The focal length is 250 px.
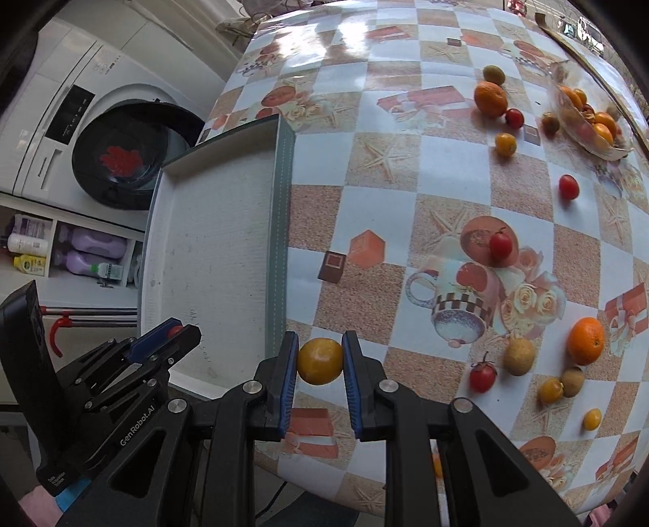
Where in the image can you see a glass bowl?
(584, 121)

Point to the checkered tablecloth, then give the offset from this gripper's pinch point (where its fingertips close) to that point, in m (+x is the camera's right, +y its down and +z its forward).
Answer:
[389, 211], offset (0.058, -0.091, 0.069)

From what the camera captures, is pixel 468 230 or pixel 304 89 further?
pixel 304 89

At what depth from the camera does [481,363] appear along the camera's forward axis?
0.478ft

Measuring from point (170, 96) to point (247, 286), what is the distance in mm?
1003

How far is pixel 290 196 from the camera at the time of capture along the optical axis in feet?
0.759

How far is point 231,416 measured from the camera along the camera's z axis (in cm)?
6.1

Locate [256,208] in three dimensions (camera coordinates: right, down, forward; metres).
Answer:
(-0.064, -0.070, 0.246)

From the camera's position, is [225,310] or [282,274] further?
[225,310]

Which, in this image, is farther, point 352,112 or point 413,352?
point 352,112

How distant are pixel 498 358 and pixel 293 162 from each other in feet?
0.864

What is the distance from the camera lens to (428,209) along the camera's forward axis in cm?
18.5

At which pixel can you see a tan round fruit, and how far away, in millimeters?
(518, 356), 126 millimeters

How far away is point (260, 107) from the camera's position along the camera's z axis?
0.274 m

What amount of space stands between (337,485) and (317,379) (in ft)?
0.550

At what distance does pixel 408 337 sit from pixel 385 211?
0.341 feet

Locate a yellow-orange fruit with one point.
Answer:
(320, 361)

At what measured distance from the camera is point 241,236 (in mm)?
248

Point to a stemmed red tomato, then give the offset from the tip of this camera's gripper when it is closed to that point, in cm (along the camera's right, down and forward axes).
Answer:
(482,374), offset (11.6, 3.3, 1.0)

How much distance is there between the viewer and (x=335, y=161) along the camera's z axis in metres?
0.223

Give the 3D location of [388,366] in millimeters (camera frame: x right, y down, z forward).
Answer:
(56, 71, 184)

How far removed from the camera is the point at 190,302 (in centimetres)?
26.6
